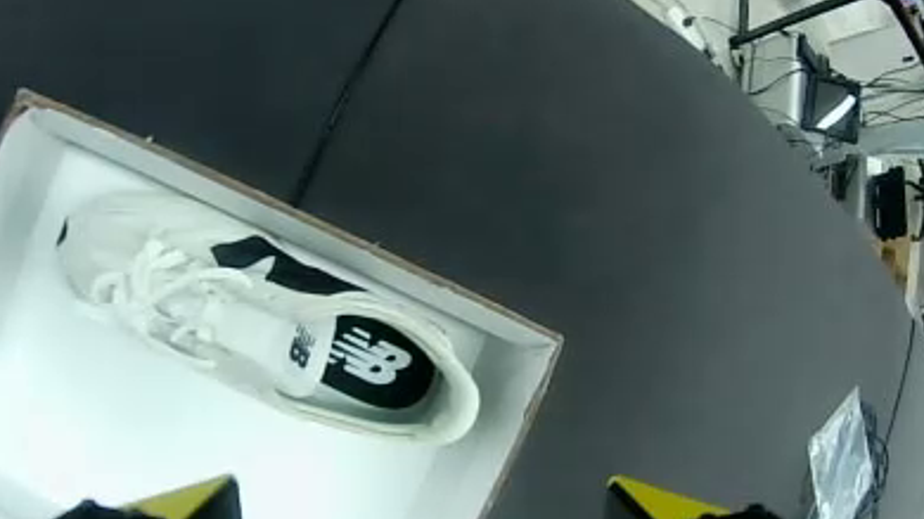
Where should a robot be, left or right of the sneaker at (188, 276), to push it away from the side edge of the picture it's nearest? left
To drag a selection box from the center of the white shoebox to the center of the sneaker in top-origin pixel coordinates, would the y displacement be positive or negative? negative
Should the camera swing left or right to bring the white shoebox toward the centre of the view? left
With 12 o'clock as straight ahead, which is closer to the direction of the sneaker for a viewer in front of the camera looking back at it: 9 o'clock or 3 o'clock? 3 o'clock
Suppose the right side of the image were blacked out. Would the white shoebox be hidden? no
